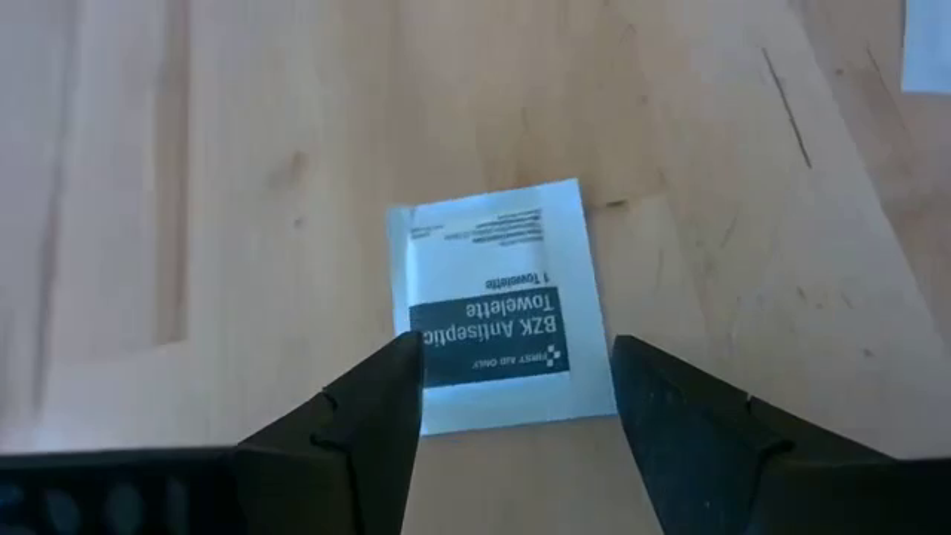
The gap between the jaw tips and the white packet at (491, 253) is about 3 cm.
